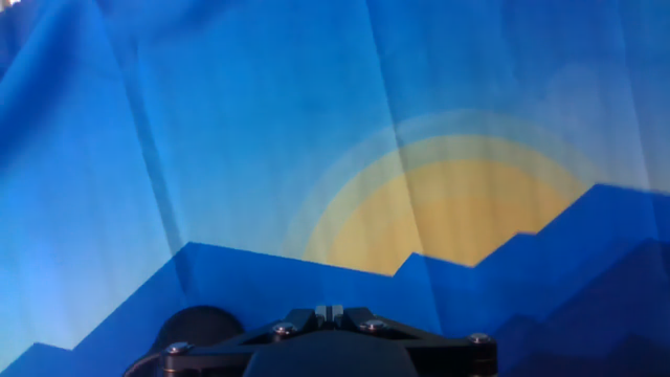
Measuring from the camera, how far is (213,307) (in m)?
0.409

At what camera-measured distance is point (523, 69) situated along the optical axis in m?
0.404

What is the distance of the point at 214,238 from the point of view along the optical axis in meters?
0.405

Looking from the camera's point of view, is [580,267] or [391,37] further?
[580,267]

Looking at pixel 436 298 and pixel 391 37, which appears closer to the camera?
pixel 391 37

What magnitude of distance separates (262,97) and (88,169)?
0.155 meters

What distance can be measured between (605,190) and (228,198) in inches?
12.98

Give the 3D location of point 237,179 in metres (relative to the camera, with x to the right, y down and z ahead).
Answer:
(-0.085, -0.004, 0.401)

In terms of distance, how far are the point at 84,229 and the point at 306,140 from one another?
0.200 metres

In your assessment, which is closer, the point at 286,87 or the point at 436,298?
the point at 286,87

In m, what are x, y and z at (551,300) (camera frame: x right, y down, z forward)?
(0.192, 0.104, 0.429)

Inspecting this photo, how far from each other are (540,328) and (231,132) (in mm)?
325

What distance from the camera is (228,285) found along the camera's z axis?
410mm

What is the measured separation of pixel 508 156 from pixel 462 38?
0.357ft

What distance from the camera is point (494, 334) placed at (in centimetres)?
42.8

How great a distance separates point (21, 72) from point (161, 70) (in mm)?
110

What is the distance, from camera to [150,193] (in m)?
0.398

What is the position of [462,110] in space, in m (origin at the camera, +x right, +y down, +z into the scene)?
(0.106, -0.063, 0.405)

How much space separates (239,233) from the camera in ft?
1.330

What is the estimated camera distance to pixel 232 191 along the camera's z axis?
15.81 inches

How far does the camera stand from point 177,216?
40.1 cm
